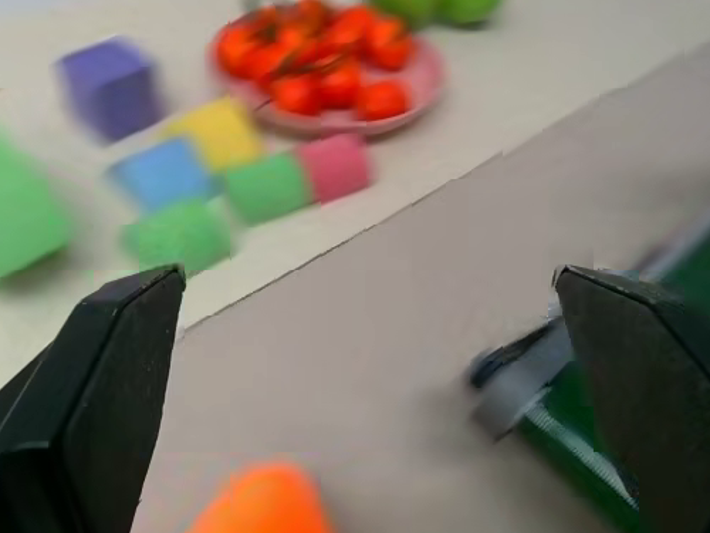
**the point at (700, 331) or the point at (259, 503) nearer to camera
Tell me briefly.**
Looks like the point at (700, 331).

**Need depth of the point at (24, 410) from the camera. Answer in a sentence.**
The depth is 2.4 inches.

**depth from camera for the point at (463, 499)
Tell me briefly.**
Depth: 9.5 inches.

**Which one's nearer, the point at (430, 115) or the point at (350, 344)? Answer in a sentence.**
I'd say the point at (350, 344).

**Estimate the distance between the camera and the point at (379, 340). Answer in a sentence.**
Its depth is about 11.8 inches.

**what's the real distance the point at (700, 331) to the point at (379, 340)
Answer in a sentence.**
It's about 9.0 inches.

